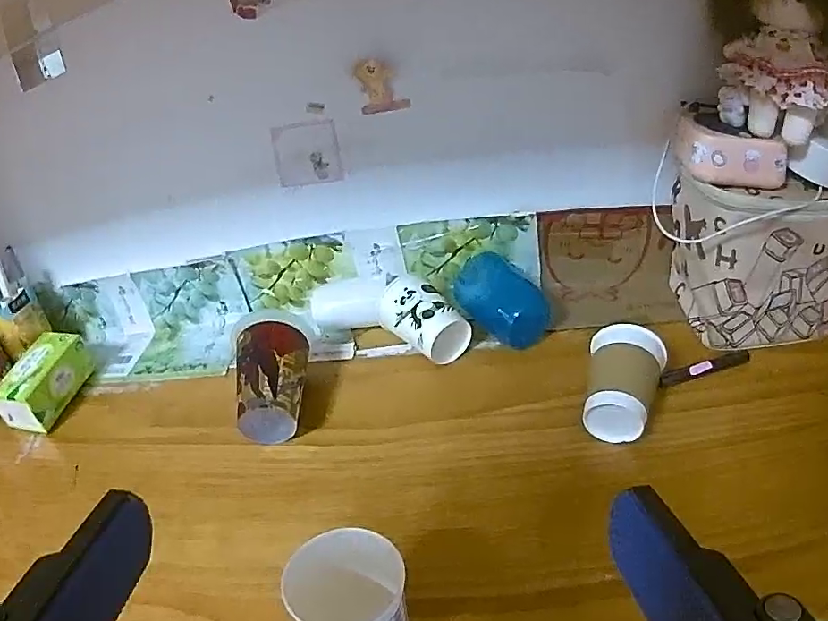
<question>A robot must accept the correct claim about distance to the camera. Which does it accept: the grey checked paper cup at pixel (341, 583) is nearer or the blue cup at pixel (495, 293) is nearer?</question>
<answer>the grey checked paper cup is nearer</answer>
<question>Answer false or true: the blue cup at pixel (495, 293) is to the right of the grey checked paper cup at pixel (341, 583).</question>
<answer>true</answer>
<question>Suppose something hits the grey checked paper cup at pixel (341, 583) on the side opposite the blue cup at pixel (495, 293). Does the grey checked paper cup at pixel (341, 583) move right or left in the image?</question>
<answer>right</answer>
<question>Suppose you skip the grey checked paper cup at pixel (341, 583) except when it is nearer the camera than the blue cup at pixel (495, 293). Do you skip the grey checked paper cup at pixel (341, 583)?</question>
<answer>no</answer>
